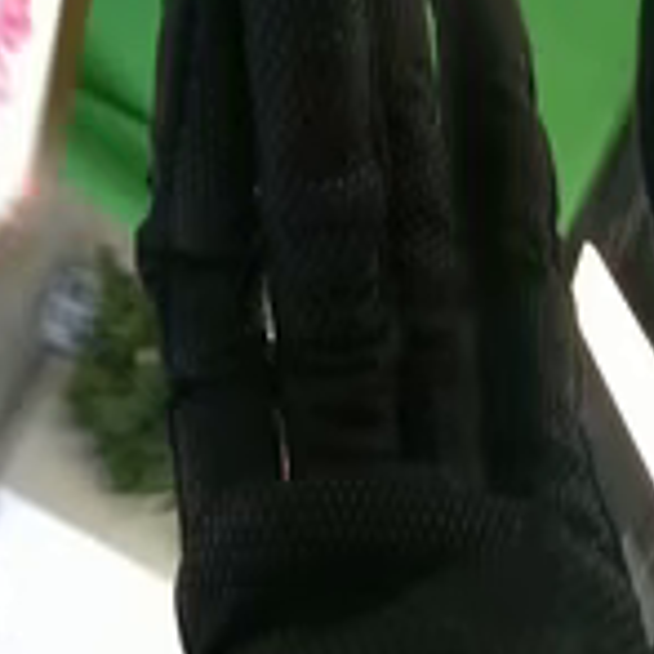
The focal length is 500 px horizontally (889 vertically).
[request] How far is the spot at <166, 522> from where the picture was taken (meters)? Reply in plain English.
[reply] The spot at <166, 522> sits about 2.21 m away.
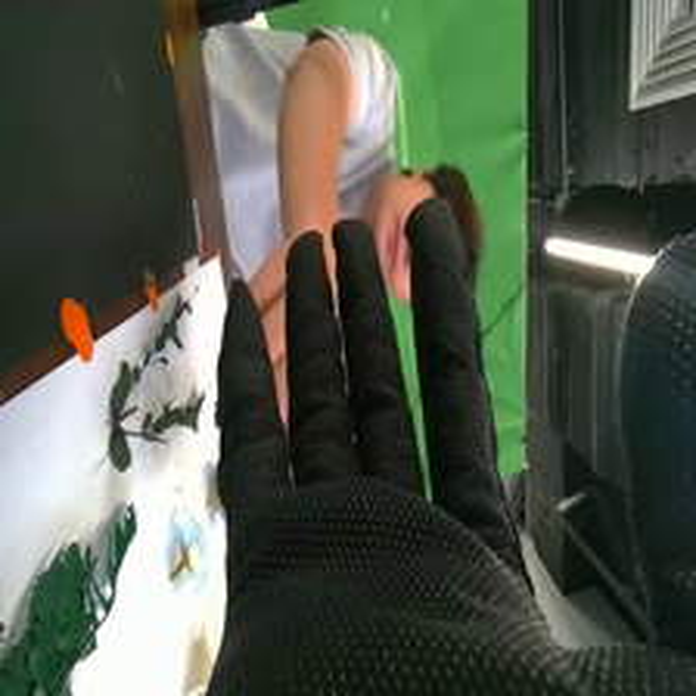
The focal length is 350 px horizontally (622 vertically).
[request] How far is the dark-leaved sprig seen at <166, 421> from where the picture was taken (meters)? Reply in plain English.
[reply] The dark-leaved sprig seen at <166, 421> sits about 0.26 m away.
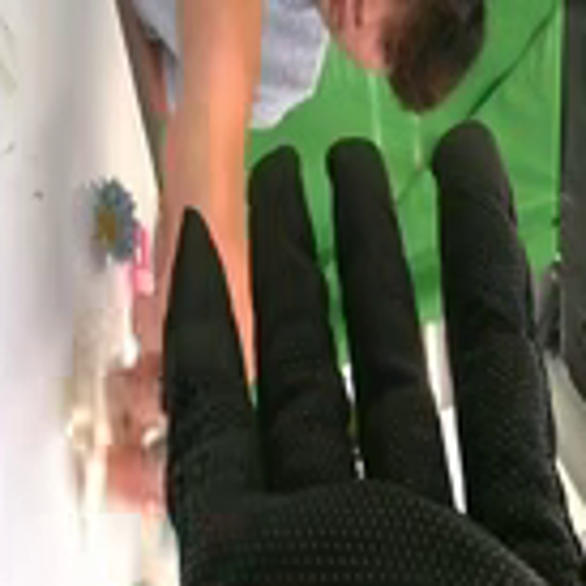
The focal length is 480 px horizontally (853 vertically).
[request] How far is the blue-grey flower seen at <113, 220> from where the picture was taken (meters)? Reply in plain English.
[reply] The blue-grey flower seen at <113, 220> sits about 0.33 m away.
